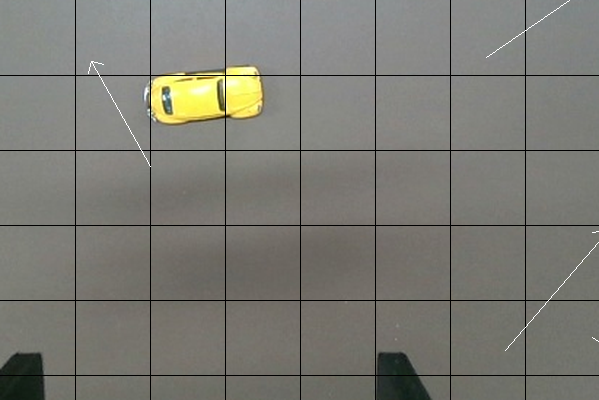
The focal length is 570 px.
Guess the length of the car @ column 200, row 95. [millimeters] Roughly 111 millimetres.
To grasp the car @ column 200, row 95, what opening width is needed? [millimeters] Roughly 45 millimetres.
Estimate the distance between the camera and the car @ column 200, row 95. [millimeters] Roughly 517 millimetres.
